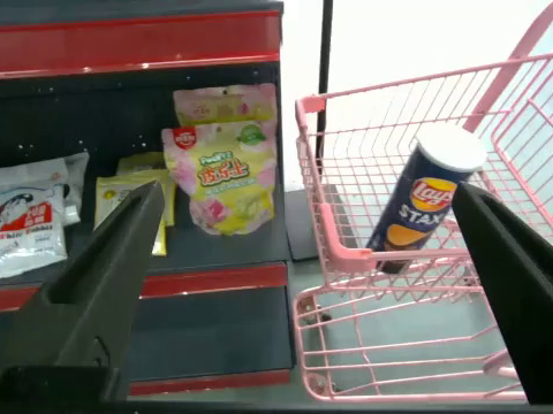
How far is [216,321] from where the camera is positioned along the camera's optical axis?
974 millimetres

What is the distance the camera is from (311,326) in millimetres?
1007

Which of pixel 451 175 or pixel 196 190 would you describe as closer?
pixel 451 175

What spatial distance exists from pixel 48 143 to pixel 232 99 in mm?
406

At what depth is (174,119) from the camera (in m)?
0.738

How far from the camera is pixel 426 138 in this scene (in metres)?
0.375

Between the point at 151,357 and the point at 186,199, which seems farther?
the point at 151,357

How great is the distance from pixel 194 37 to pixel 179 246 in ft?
1.352

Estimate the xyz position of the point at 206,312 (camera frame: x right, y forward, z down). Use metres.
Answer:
(-0.183, 0.989, 0.277)

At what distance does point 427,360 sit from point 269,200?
0.686m

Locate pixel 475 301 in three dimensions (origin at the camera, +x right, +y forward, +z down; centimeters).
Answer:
(57.8, 109.3, 27.7)

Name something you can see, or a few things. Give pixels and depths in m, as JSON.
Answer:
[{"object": "blue can", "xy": [425, 201], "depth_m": 0.396}, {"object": "cart", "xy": [348, 267], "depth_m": 0.387}]

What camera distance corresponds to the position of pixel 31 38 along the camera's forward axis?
307 mm

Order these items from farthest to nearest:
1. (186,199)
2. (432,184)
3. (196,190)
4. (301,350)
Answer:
(301,350) → (186,199) → (196,190) → (432,184)

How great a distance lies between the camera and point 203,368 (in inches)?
35.72

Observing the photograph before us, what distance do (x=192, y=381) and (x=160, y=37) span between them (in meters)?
0.818

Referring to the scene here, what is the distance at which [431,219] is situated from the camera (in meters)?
0.414

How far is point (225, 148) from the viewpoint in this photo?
22.70 inches
